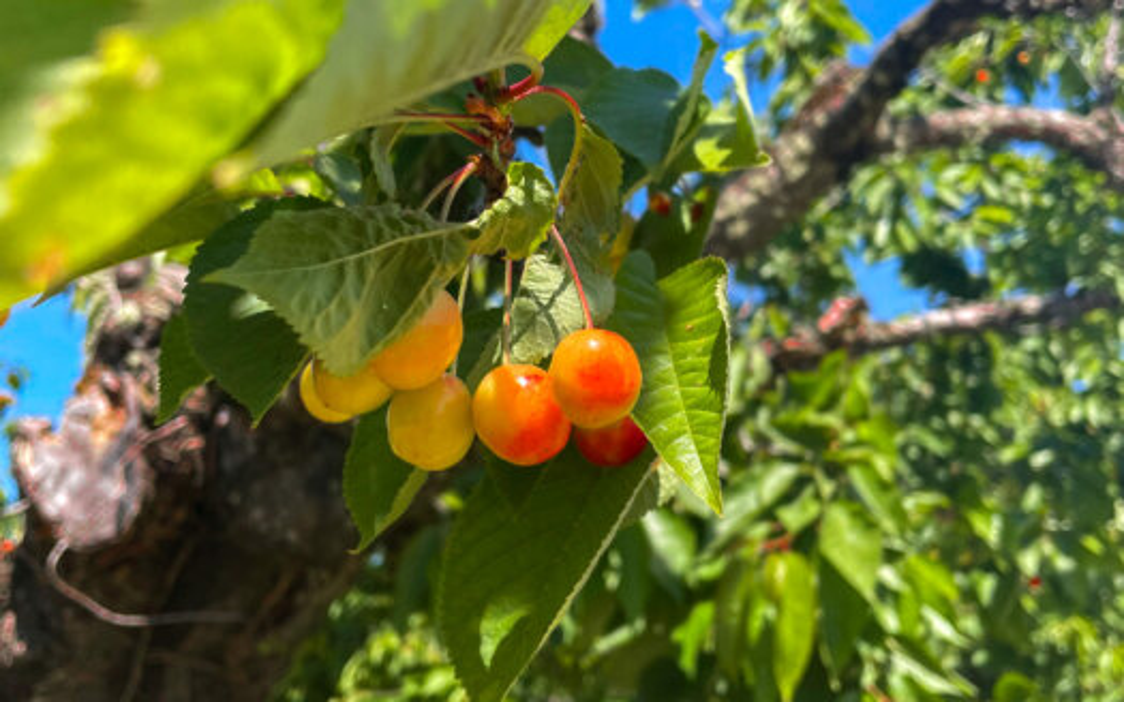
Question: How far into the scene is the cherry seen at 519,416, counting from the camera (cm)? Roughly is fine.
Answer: Around 25 centimeters.

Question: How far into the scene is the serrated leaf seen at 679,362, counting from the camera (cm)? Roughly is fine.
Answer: It's roughly 26 centimeters from the lens.

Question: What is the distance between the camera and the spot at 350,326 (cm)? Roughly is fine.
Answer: Approximately 22 centimeters.

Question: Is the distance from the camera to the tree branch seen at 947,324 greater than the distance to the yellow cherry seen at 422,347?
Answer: yes

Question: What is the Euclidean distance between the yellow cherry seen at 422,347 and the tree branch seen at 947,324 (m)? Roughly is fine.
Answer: About 1.28 meters.

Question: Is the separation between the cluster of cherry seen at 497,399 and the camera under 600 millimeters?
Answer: yes

